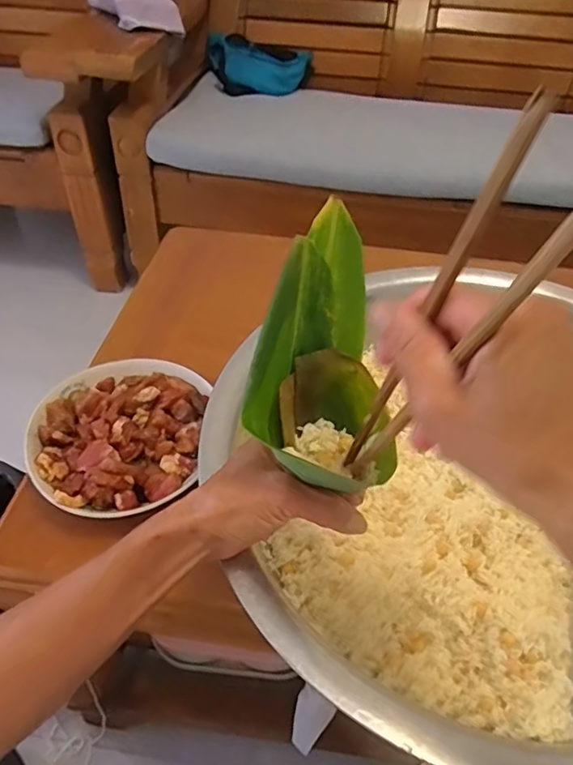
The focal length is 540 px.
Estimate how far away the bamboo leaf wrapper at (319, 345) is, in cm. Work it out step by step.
Opposite edges: (330, 196), (379, 484)
Actual span ~ 16.5 cm
Apparent span = sqrt((379 - 330)**2 + (484 - 196)**2) = 292 px
Distance = focal length * actual span / apparent span = 540 * 16.5 / 292 = 30.5 cm
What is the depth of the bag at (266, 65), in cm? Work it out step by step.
Opposite edges: (206, 51), (308, 76)
Actual span ~ 27.5 cm
Apparent span = sqrt((308 - 206)**2 + (76 - 51)**2) = 105 px
Distance = focal length * actual span / apparent span = 540 * 27.5 / 105 = 141.4 cm
